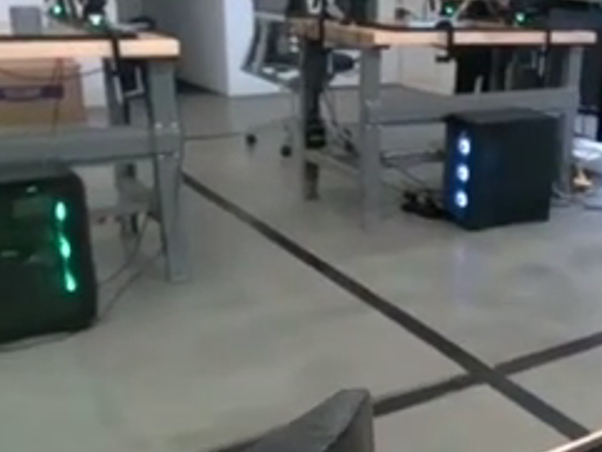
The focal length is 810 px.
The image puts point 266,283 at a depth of 3.00 m.
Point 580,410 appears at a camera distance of 2.03 m.
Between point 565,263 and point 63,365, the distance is 1.80 m.
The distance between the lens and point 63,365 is 2.48 m.
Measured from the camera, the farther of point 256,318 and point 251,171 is point 251,171.
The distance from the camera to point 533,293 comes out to 2.78 m.
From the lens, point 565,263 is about 3.05 m away.
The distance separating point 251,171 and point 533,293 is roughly 1.99 m.
